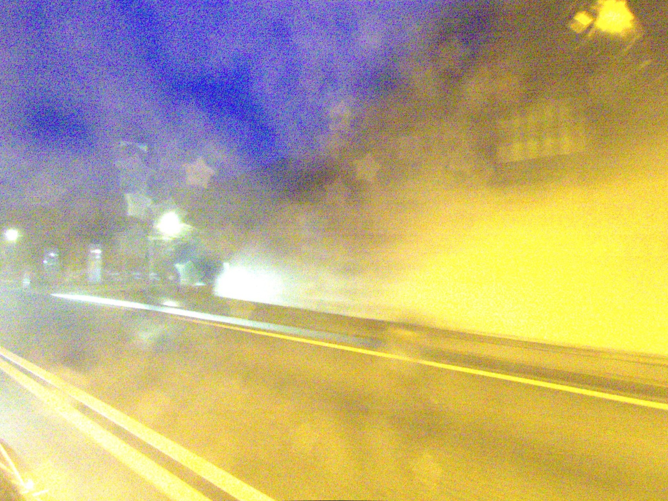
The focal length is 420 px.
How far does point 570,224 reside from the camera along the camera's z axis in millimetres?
5907

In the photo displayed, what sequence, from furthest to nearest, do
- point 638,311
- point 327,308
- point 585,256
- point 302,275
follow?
1. point 302,275
2. point 327,308
3. point 585,256
4. point 638,311

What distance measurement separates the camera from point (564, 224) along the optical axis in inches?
236

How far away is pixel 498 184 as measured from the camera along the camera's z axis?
6722 millimetres

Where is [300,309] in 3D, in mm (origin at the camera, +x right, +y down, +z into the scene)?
(-785, 1357, 9886)

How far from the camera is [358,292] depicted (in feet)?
28.7

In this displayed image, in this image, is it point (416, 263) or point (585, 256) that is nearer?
point (585, 256)

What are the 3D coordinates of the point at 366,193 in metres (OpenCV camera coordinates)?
(0.68, -1.18, 8.74)

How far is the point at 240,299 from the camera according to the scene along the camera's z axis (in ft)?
39.7

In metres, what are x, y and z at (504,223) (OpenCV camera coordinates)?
(2.72, -0.42, 6.62)

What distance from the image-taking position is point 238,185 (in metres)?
43.5

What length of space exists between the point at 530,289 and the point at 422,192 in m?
2.56

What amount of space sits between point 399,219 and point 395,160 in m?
1.12

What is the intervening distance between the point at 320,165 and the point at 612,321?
21.0ft

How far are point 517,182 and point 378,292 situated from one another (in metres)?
3.31

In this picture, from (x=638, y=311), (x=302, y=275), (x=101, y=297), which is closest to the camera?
(x=638, y=311)

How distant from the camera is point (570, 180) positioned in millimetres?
5881

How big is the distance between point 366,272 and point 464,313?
238 centimetres

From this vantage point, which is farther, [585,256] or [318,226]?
[318,226]

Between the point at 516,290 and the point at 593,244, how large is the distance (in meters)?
1.23

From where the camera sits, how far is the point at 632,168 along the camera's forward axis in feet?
17.8

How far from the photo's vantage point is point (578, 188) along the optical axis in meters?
5.84
